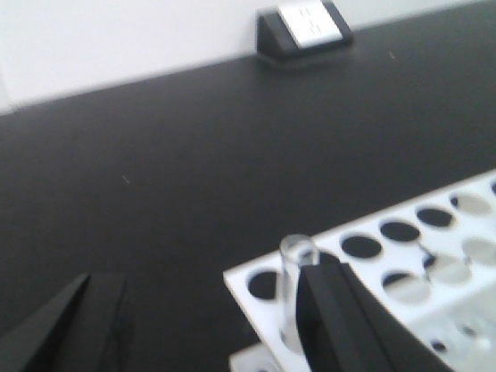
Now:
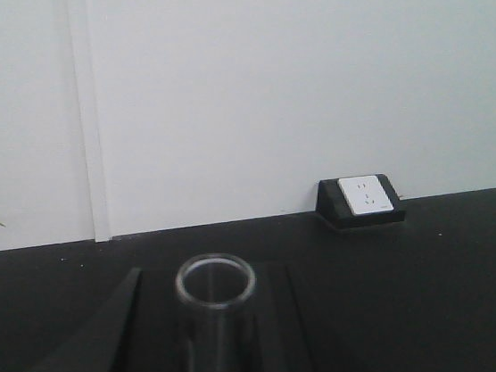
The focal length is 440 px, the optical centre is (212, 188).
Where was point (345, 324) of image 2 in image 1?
[301, 155]
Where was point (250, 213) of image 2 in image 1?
[181, 62]
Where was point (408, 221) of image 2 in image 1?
[358, 47]
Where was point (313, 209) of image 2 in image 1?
[253, 47]
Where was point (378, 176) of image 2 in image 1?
out of view
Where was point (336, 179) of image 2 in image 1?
[275, 6]
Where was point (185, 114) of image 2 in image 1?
out of view
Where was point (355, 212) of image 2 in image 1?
[301, 45]
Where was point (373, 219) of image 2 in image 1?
[321, 49]
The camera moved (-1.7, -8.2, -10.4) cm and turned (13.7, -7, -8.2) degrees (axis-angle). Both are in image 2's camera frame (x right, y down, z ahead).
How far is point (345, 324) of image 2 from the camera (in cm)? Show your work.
Match in image 1: (301, 155)
Lens distortion: small
Without the rotation = (301, 155) rotated by (-13.7, 7, 8.2) degrees = (357, 279)
Disparity in y = 279 - 324 = -45 px
Pixels from centre = 279 - 188 = 91 px
Depth = (focal length * move down - pixels from centre * move ahead) / disparity = (440 * (-8.2) - 91 * (-10.4)) / (-45) = (-3608 - (-946.4)) / (-45) = -2661.6 / (-45) = 59.1 cm
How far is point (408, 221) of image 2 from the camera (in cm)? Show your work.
Match in image 1: (358, 47)
Lens distortion: small
Without the rotation = (358, 47) rotated by (-13.7, 7, 8.2) degrees = (425, 178)
Disparity in y = 178 - 221 = -43 px
Pixels from centre = 178 - 188 = -10 px
Depth = (focal length * move down - pixels from centre * move ahead) / disparity = (440 * (-8.2) - (-10) * (-10.4)) / (-43) = (-3608 - 104) / (-43) = -3712 / (-43) = 86.3 cm
